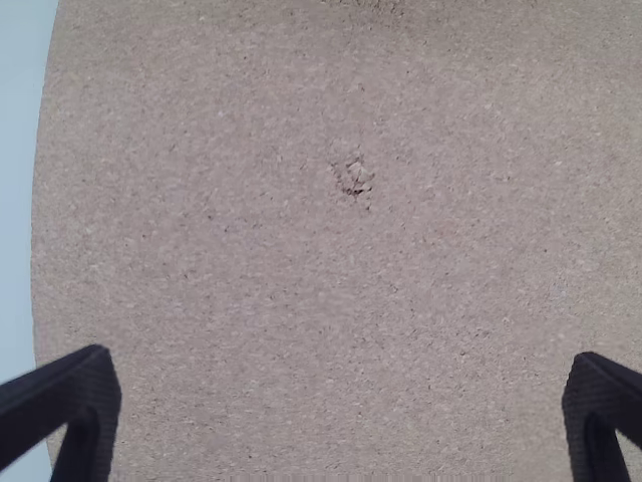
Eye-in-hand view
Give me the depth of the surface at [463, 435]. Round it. 0.19m.
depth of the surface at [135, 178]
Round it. 0.18m.
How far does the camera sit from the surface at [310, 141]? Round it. 0.18m.
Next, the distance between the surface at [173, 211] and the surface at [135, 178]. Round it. 0.02m.
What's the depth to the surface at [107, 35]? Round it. 0.18m.
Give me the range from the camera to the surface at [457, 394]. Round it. 0.19m.
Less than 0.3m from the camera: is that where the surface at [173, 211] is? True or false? True.
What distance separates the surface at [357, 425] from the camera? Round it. 0.18m.
